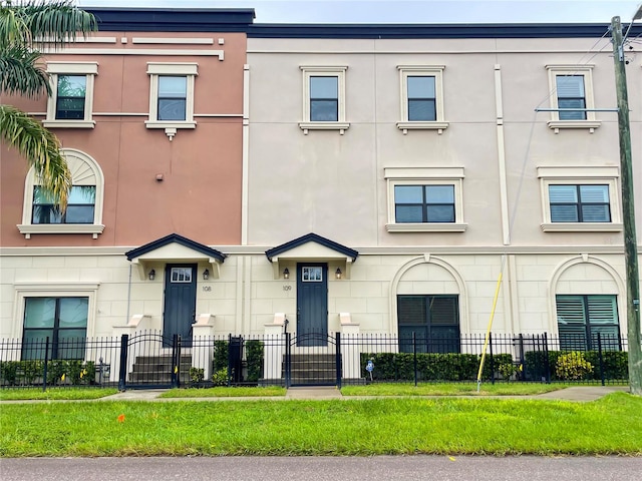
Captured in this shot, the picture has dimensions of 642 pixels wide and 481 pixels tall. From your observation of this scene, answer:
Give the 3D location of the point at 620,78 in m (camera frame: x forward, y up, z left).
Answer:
(12.09, 3.66, -6.76)

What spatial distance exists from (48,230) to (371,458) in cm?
1306

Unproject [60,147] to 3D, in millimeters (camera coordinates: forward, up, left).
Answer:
(16188, 2802, 7862)

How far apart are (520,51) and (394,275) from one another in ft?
27.6

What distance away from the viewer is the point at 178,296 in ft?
52.5

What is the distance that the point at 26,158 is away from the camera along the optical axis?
585 inches

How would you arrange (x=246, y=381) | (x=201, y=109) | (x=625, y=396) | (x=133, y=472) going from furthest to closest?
(x=201, y=109) → (x=246, y=381) → (x=625, y=396) → (x=133, y=472)

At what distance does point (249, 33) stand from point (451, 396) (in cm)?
1276

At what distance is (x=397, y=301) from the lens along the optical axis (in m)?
16.2

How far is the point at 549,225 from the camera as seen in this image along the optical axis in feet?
53.5

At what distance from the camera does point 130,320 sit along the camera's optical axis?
601 inches

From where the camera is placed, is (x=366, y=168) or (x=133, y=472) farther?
(x=366, y=168)

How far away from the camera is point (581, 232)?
16.4 meters

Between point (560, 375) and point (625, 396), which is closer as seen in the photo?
point (625, 396)

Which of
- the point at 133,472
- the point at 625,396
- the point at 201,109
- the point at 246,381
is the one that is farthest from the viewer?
the point at 201,109

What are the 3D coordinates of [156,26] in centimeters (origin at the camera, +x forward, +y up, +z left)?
(1725, 689, 528)

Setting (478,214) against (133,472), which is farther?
(478,214)

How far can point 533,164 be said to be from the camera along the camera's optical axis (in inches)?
663

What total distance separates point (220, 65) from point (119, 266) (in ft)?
23.1

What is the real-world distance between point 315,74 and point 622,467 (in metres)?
14.1

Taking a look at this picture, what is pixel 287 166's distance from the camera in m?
16.8

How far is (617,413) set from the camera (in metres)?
9.09

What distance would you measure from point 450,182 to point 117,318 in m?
10.9
